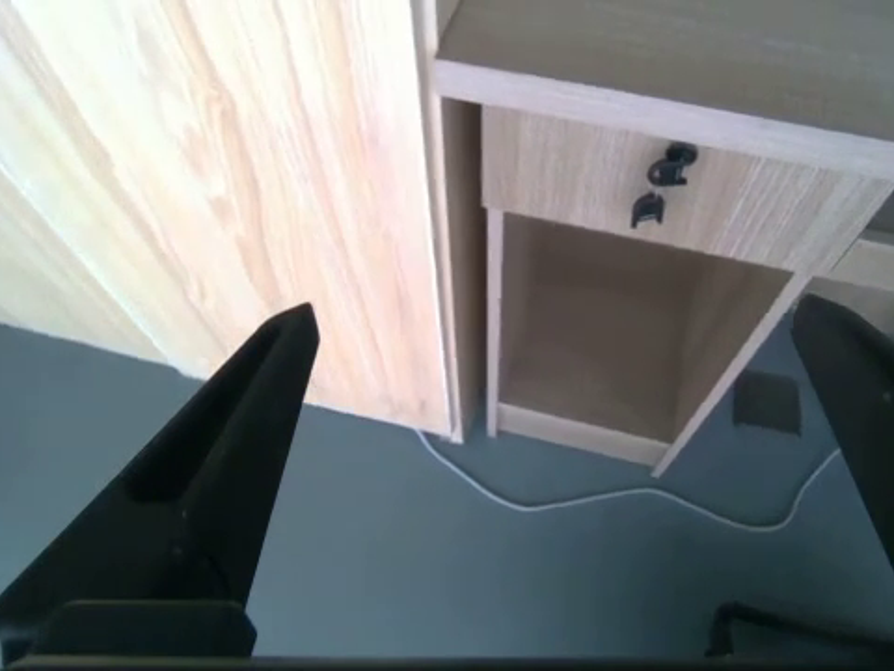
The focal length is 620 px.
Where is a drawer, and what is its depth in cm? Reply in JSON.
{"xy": [775, 213], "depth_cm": 45.8}
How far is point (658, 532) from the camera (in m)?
0.925
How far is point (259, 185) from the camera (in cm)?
52.2
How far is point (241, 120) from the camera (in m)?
0.466
